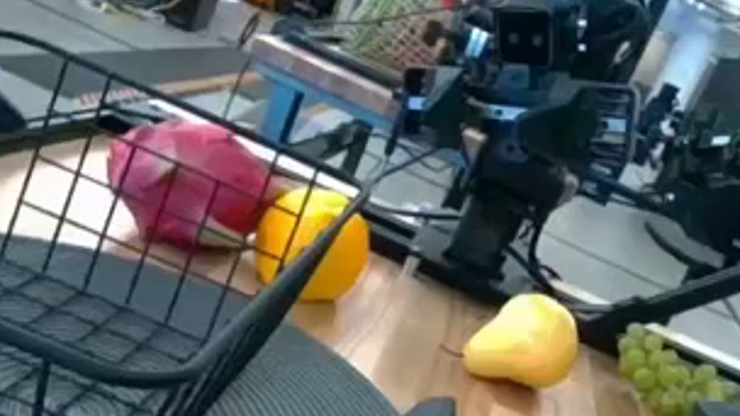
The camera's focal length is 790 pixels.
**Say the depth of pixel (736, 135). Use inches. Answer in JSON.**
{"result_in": 92.7}

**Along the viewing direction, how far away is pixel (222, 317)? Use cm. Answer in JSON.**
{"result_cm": 53.4}

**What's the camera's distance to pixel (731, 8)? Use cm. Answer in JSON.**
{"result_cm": 458.6}

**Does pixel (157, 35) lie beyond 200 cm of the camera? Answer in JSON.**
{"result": true}

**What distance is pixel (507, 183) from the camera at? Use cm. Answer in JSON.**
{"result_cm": 73.9}

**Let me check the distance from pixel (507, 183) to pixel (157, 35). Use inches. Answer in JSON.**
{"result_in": 146.7}

